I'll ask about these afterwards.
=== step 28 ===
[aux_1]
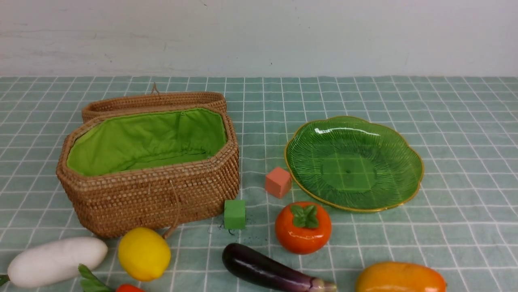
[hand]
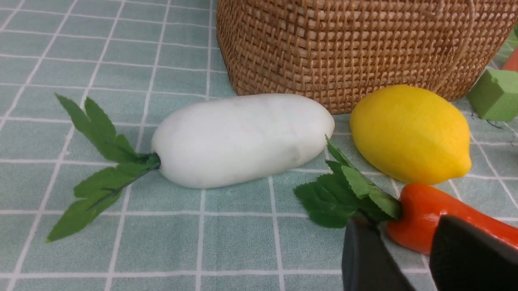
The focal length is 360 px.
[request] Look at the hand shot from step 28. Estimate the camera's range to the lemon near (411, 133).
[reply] roughly 24.6cm
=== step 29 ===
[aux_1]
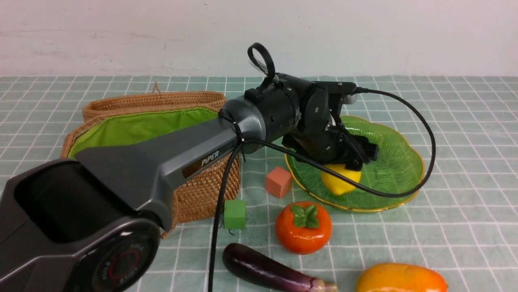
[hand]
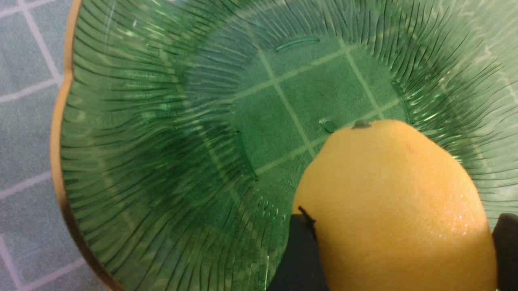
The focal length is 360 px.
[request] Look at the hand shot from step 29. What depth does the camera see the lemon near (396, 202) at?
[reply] roughly 10.1cm
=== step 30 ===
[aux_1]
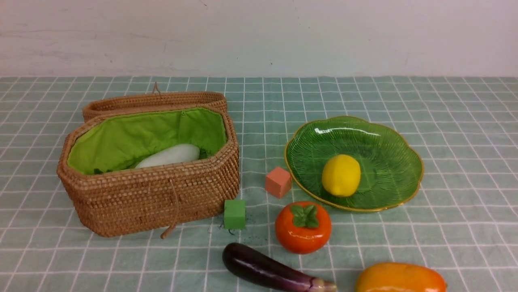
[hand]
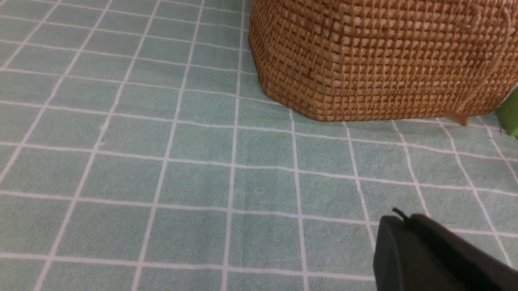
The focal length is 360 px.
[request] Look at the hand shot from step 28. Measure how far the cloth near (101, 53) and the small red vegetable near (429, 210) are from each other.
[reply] roughly 30.0cm
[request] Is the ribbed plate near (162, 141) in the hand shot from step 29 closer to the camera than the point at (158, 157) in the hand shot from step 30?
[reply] yes
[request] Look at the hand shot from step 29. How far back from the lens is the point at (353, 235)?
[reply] roughly 10.2cm
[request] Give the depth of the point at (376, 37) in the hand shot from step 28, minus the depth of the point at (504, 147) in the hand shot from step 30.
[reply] -5.6cm
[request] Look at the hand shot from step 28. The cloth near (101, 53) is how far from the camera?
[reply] roughly 33.7cm
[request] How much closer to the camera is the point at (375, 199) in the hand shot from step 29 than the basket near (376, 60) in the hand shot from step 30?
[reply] 17.6cm
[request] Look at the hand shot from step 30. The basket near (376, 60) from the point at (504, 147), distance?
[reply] roughly 15.9cm
